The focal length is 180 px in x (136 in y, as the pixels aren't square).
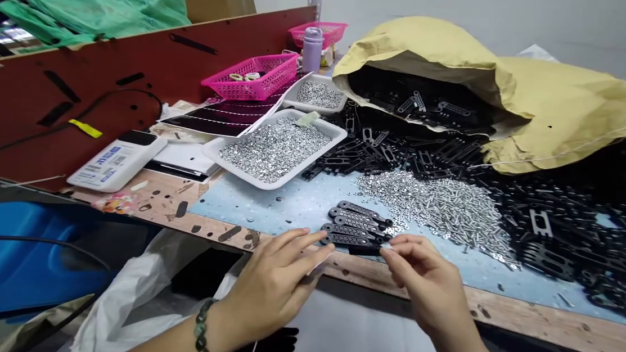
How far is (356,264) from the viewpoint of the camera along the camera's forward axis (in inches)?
10.89

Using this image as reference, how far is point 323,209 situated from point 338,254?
0.094 meters

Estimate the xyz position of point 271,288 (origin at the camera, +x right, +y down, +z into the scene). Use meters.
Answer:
(-0.040, 0.144, 0.186)

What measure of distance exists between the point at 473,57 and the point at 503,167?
0.321 meters

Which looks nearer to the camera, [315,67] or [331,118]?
[331,118]

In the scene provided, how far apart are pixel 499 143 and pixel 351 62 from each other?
414 mm

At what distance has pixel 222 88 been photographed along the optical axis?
0.435 m

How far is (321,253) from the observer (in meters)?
0.226

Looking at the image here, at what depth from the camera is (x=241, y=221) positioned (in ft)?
1.003

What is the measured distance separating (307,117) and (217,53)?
33.3cm

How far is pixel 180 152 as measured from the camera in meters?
0.362

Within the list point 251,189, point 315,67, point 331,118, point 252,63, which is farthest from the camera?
point 315,67

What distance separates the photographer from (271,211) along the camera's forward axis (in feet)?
1.053

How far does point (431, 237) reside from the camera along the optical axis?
1.020 ft

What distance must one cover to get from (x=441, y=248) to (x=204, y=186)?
0.441m

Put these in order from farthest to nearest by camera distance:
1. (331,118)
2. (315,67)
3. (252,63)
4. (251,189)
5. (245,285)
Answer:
(315,67) → (252,63) → (331,118) → (251,189) → (245,285)

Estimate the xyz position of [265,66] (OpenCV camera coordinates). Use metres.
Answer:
(-0.156, -0.487, 0.565)

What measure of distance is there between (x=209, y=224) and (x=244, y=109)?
41.8cm

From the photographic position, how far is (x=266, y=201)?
331mm

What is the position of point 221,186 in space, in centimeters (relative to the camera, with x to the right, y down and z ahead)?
(-17.1, 2.6, 34.6)

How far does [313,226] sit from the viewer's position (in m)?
0.308
